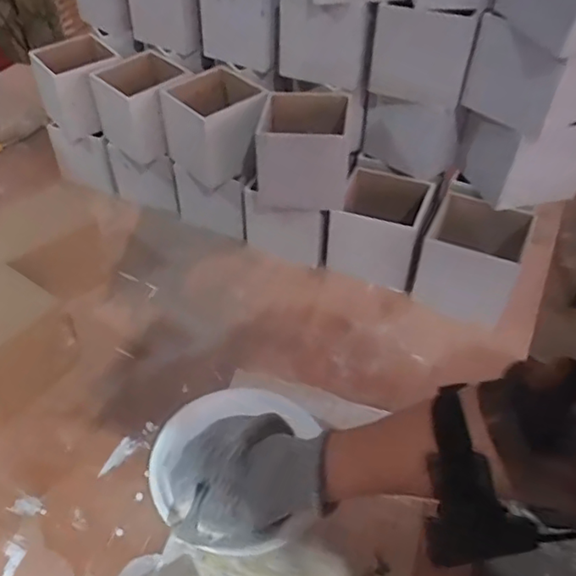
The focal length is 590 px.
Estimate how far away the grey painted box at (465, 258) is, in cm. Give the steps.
Edge pixels: (482, 199), (447, 316)
Physical size ≈ 15.7 cm
Apparent size = √((482 - 447)² + (316 - 199)²) = 122 px
Distance = focal length × physical size / apparent size = 590 × 15.7 / 122 = 75.9 cm
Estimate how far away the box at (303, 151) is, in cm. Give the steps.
Edge pixels: (303, 93), (303, 210)
Physical size ≈ 15.7 cm
Apparent size = 210 - 93 = 117 px
Distance = focal length × physical size / apparent size = 590 × 15.7 / 117 = 79.2 cm
